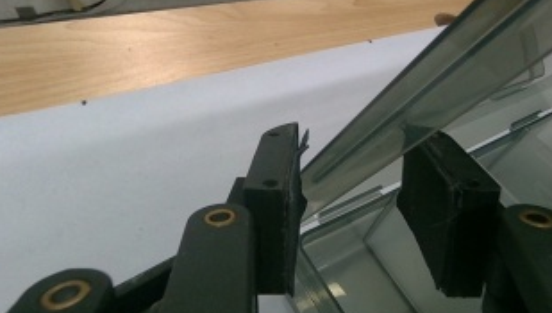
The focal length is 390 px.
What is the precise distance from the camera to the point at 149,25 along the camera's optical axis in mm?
291

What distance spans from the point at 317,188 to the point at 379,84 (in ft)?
0.597

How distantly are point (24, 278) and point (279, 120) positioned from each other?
135 mm

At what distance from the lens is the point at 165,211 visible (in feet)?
0.574

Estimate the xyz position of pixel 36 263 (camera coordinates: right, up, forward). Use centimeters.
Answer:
(-8.8, -4.0, 15.2)

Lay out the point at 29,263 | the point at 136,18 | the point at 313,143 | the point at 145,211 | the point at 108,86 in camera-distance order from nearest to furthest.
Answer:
the point at 29,263 < the point at 145,211 < the point at 313,143 < the point at 108,86 < the point at 136,18

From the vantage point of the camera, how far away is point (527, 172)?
0.195 metres

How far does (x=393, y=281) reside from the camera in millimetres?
168

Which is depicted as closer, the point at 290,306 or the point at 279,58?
the point at 290,306

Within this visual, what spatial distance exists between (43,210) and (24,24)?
1367 mm

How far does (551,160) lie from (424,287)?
0.319 ft

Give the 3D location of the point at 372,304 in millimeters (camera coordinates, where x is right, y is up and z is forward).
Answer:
(41, -63, 161)

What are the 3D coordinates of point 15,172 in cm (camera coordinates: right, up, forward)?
(-11.0, -0.7, 17.5)

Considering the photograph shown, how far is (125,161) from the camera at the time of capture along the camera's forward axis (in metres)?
0.188

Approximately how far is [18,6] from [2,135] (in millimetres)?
1412

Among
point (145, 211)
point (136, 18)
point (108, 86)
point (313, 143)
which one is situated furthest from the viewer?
point (136, 18)

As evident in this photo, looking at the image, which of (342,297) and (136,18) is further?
(136,18)

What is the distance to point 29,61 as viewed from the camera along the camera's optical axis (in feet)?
0.810

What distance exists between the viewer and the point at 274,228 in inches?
3.02

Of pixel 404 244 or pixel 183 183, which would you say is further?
pixel 183 183

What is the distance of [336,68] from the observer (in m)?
0.264

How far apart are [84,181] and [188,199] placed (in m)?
0.045

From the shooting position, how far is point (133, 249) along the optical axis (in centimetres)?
16.2
